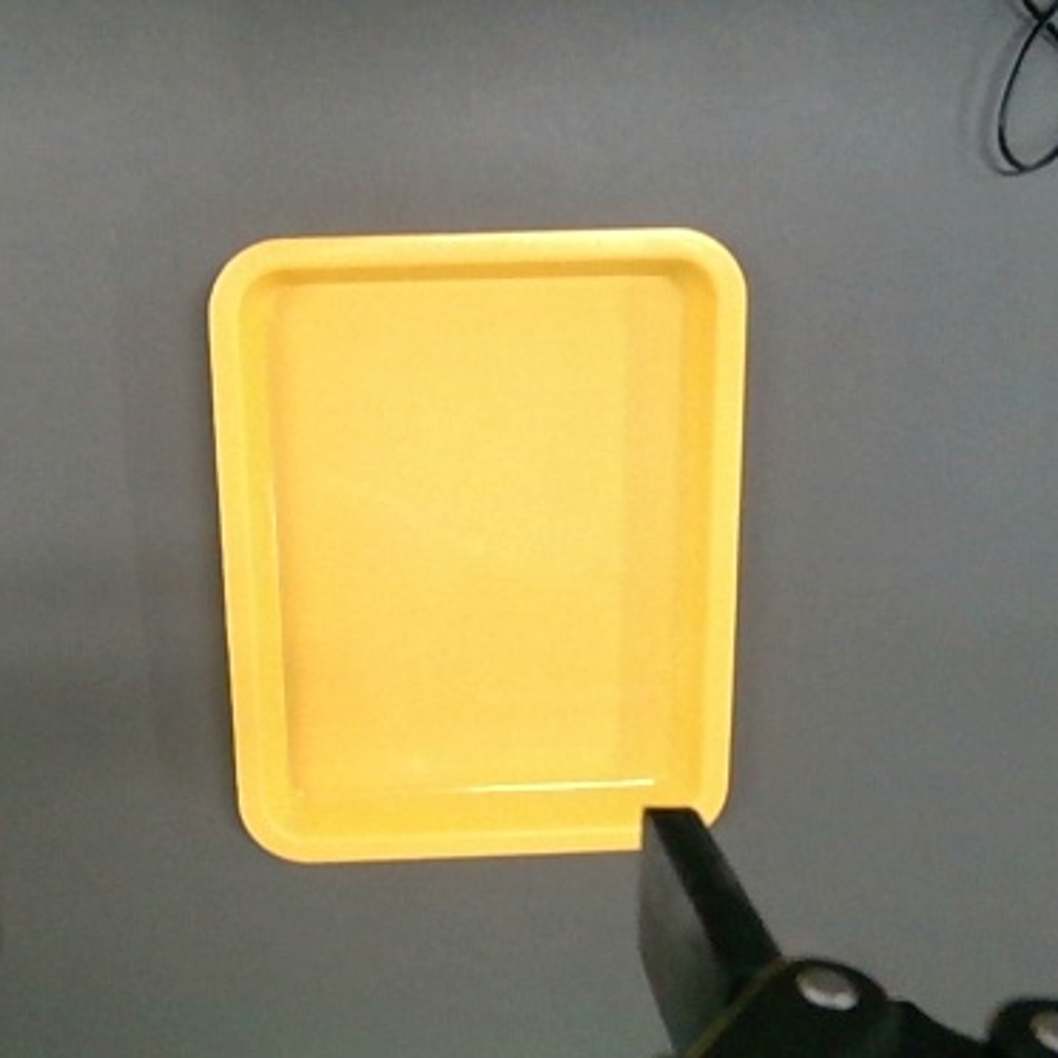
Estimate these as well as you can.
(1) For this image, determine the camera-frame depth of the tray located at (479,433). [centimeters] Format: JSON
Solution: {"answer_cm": 58.0}
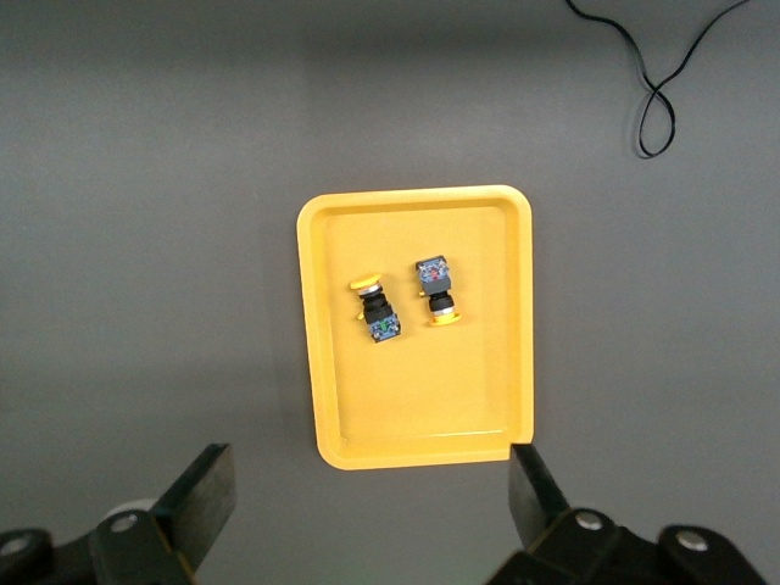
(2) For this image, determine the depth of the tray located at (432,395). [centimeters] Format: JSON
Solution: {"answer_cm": 59.6}
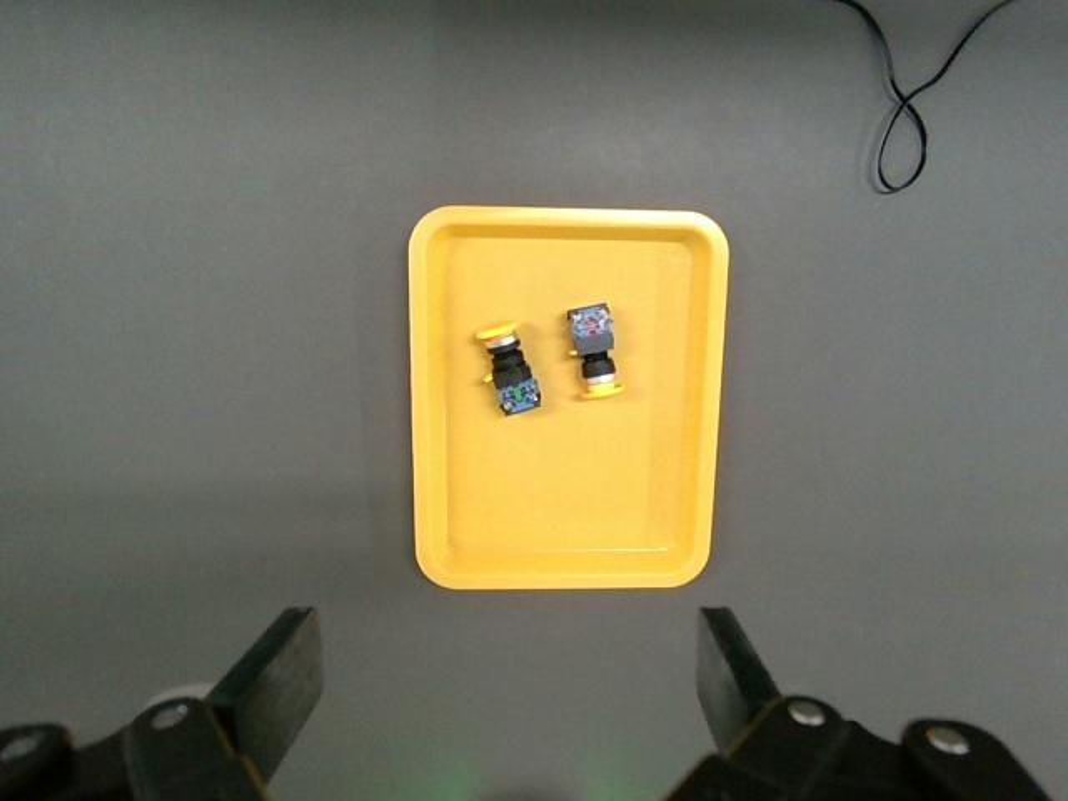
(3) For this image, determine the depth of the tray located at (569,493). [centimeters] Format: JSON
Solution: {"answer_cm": 60.0}
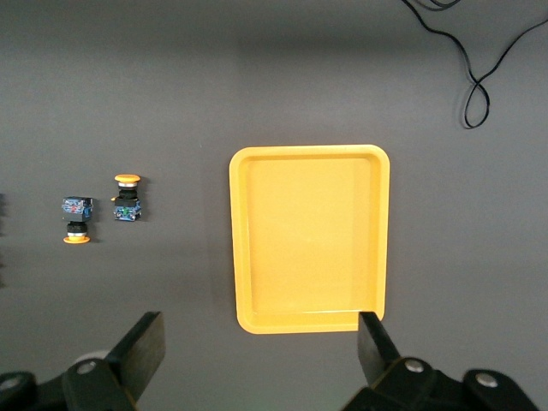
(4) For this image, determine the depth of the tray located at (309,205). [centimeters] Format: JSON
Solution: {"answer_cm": 58.4}
